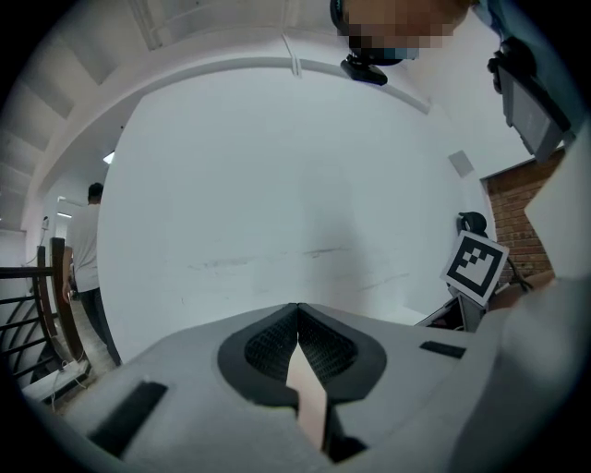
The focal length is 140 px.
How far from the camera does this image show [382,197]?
520 mm

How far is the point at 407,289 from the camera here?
49.1cm

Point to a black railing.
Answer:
(28,305)

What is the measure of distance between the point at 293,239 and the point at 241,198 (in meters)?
0.216

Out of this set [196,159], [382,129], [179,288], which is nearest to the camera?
[179,288]

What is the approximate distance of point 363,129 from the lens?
0.556 meters

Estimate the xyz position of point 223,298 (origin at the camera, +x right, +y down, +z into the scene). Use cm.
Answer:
(-22.4, 19.6, 38.2)

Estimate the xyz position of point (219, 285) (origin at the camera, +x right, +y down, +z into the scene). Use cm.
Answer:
(-23.7, 15.5, 38.5)

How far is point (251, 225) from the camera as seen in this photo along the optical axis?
0.424 metres

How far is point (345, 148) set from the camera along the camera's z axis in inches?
20.41

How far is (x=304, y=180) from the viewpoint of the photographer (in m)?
0.470

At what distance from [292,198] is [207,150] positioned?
0.379 m

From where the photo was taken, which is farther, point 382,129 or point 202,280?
point 382,129

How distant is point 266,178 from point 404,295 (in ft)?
2.385

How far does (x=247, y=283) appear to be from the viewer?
400 millimetres

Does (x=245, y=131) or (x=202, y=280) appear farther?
(x=245, y=131)

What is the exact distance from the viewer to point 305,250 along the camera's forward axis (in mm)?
440

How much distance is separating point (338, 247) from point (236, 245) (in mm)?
330
